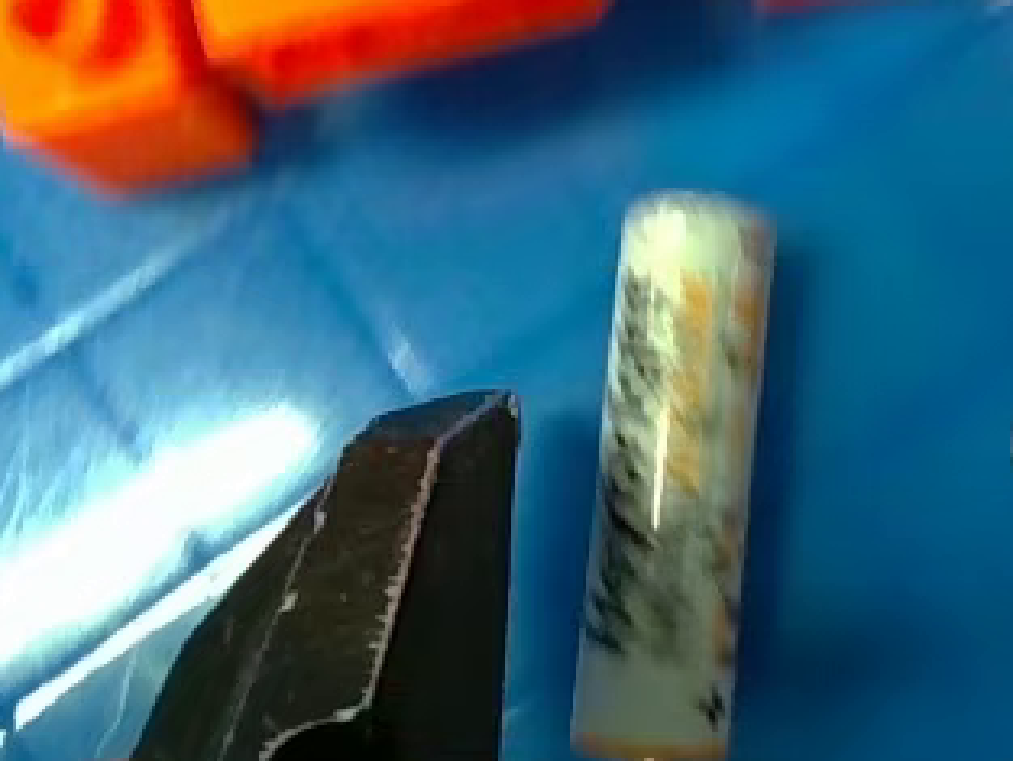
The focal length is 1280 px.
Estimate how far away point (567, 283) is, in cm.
11.5
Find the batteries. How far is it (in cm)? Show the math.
Location: (671, 471)
Opposite edges: (601, 476), (750, 491)
Apparent size = sqrt((750 - 601)^2 + (491 - 476)^2) = 150 px
Real size ≈ 1.3 cm
Depth = focal length * real size / apparent size = 1280 * 1.3 / 150 = 11.1 cm
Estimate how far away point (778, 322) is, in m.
0.116
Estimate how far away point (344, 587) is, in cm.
7.3
